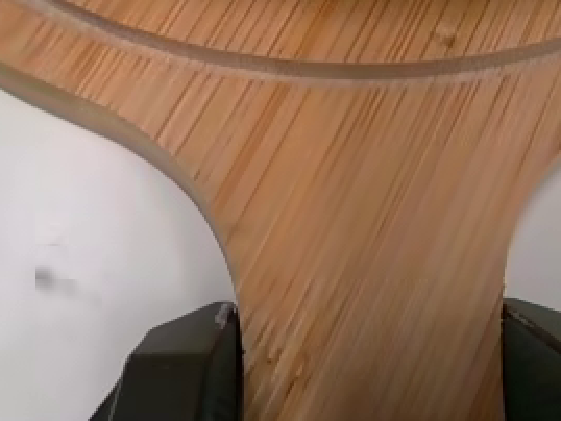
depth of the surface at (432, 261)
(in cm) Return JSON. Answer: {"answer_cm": 9.6}
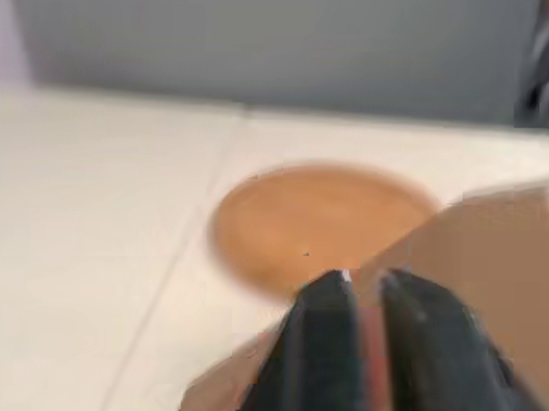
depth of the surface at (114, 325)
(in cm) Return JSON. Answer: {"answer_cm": 46.8}
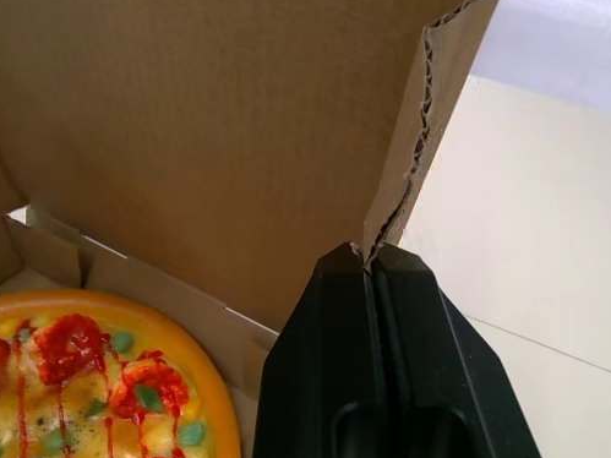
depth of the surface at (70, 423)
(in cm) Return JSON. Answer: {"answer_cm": 20.8}
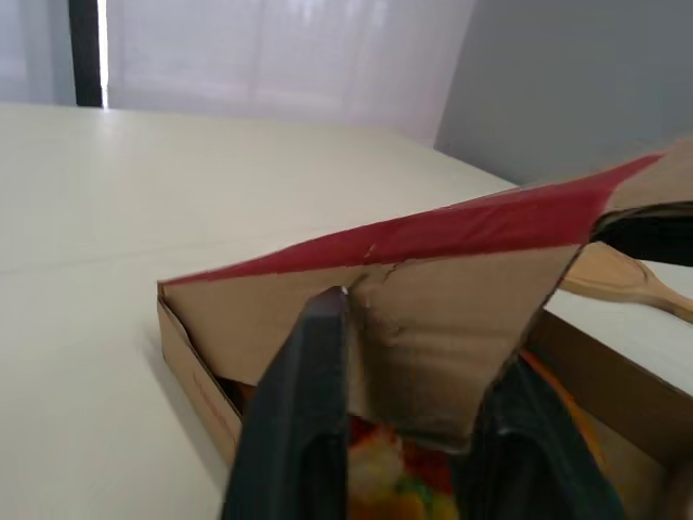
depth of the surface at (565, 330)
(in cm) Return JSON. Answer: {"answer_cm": 23.2}
